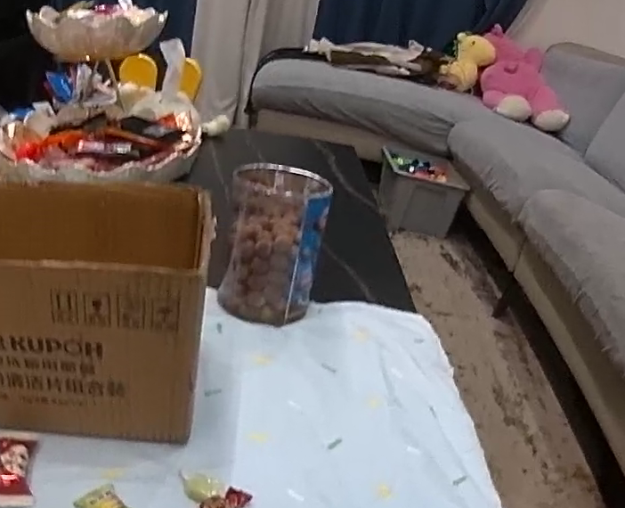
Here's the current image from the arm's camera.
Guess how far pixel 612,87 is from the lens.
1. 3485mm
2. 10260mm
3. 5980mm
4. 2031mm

4.

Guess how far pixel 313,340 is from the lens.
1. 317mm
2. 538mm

2.

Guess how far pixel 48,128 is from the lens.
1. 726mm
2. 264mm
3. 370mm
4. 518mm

1.

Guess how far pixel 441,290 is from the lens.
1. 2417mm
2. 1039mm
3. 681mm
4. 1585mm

4.

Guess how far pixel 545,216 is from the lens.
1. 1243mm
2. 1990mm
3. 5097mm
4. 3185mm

1.

